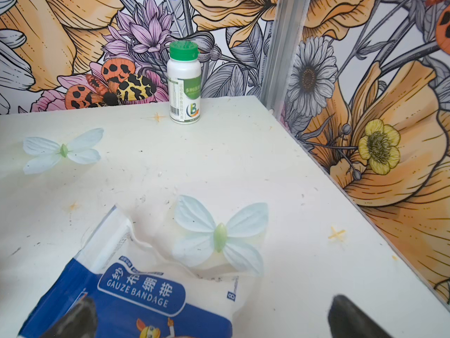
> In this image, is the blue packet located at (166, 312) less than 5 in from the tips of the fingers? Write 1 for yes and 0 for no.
1
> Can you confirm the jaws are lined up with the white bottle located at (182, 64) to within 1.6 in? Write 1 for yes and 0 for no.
0
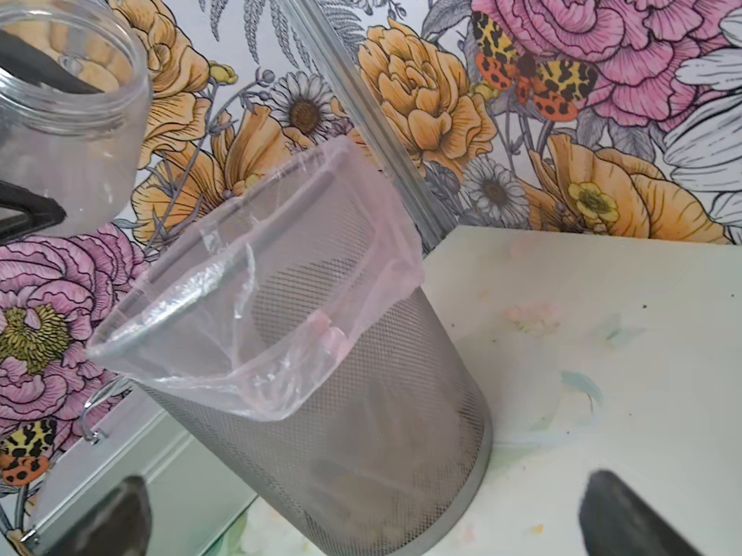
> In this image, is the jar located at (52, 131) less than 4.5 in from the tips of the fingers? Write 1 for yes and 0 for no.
0
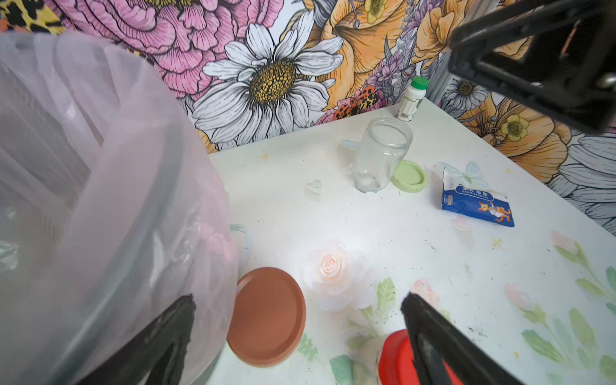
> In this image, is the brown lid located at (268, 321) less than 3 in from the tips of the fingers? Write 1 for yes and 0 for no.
0
